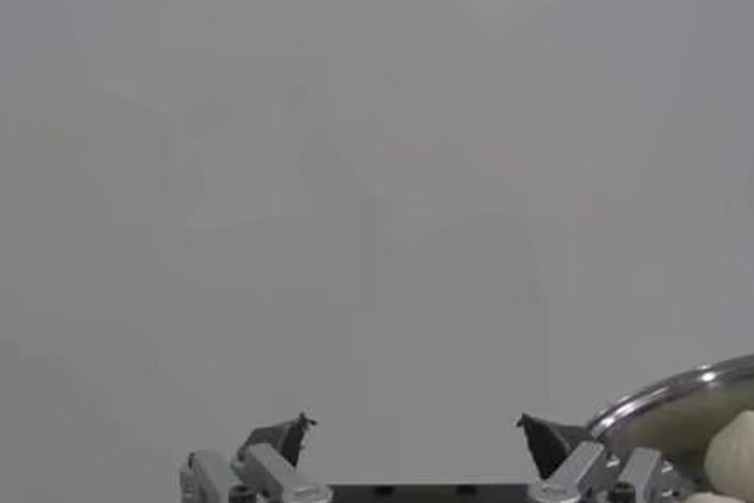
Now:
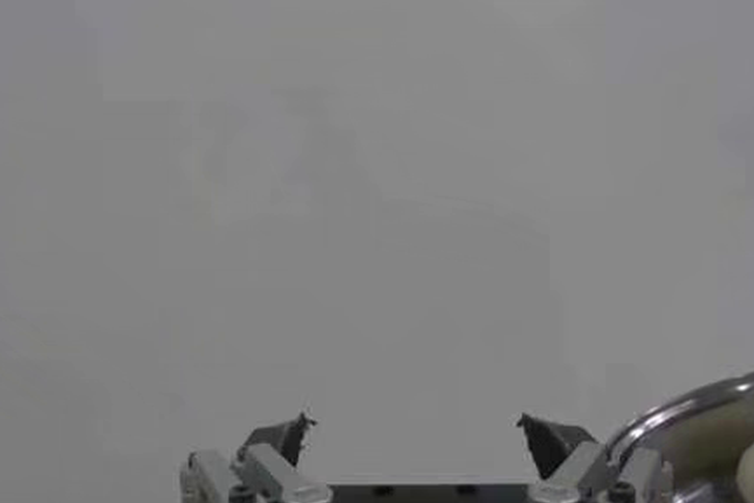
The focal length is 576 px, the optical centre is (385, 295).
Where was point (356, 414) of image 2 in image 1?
[343, 404]
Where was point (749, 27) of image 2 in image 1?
[728, 23]
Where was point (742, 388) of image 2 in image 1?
[711, 377]
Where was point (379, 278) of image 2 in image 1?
[365, 271]
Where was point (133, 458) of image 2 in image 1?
[125, 447]
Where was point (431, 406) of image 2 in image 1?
[416, 395]
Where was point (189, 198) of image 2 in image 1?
[177, 192]
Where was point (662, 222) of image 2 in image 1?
[642, 215]
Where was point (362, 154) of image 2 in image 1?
[347, 149]
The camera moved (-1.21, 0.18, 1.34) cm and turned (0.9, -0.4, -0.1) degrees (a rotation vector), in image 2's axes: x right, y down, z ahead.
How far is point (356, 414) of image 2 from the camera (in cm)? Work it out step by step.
Same point in image 1: (343, 404)
Lens distortion: small
Corrected for the turn = (343, 404) rotated by (-0.9, 0.4, 0.1) degrees = (347, 413)
Parallax in x = 347 − 356 = -9 px, too small to triangulate
Estimated depth ≈ 62.6 cm
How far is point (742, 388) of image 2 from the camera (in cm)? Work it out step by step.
Same point in image 1: (711, 377)
Lens distortion: small
Corrected for the turn = (711, 377) rotated by (-0.9, 0.4, 0.1) degrees = (717, 387)
Parallax in x = 717 − 742 = -25 px
Pixels from centre = 717 − 385 = 332 px
Depth = (focal length × move right − pixels from centre × move ahead) / parallax = (576 × (-1.21) − 332 × 1.34) / (-25) = (-696.96 − 444.88) / (-25) = -1141.84 / (-25) = 45.7 cm
